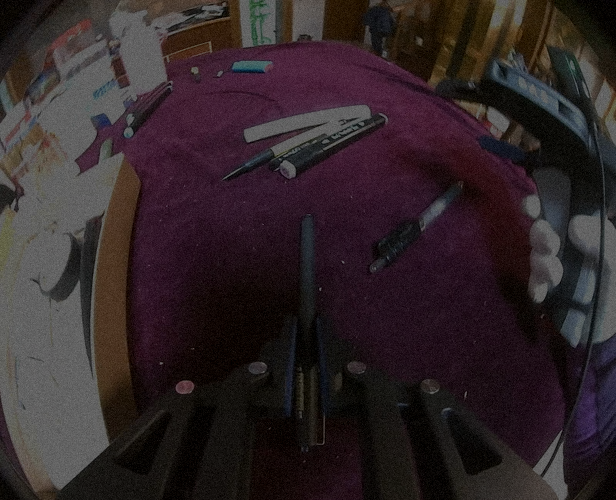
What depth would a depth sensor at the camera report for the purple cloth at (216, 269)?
around 5.7 inches
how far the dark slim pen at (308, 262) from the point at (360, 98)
around 10.6 inches
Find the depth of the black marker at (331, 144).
around 7.5 inches
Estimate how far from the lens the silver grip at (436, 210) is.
around 6.7 inches
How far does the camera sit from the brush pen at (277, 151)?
around 7.4 inches
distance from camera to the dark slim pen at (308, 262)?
around 5.5 inches
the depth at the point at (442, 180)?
around 7.6 inches
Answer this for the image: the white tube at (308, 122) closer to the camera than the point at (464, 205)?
no
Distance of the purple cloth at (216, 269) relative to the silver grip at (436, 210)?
around 6.8 inches
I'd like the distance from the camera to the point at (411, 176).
around 7.6 inches
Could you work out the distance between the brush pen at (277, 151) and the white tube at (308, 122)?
around 2.3 inches
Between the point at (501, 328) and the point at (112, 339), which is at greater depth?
the point at (501, 328)
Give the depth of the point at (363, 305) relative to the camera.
around 5.4 inches
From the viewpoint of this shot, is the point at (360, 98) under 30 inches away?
yes
